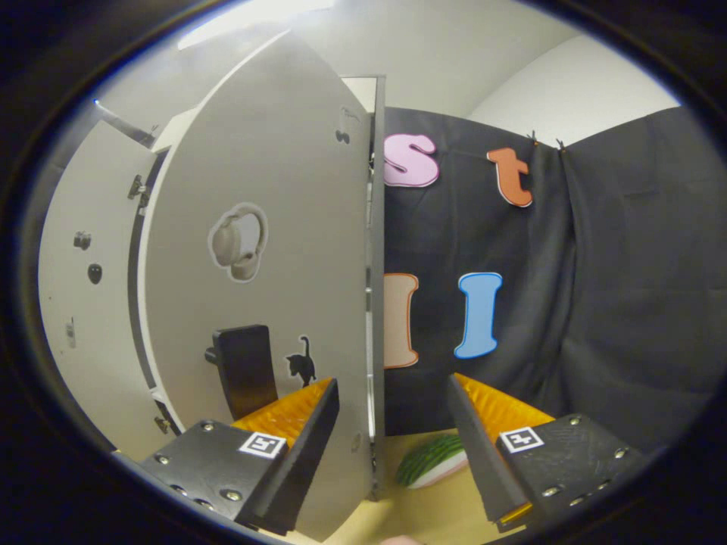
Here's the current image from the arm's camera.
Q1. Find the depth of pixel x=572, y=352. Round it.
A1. Approximately 25 inches.

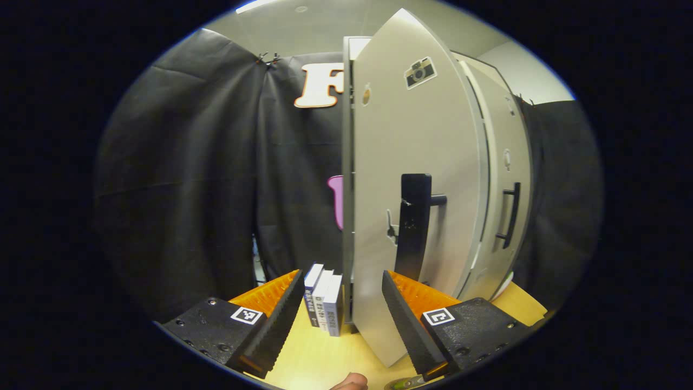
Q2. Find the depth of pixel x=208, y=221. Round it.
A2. Approximately 16 inches.

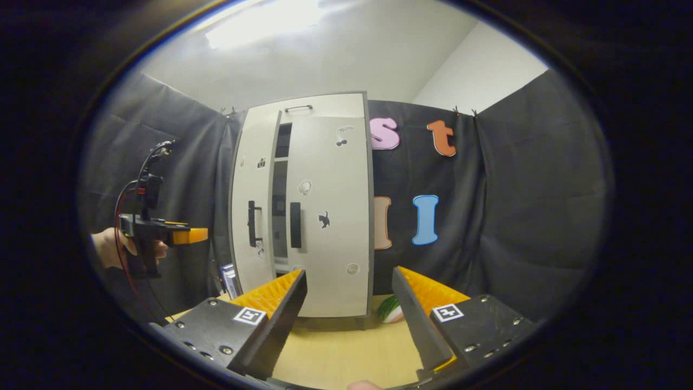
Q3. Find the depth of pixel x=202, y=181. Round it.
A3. Approximately 31 inches.

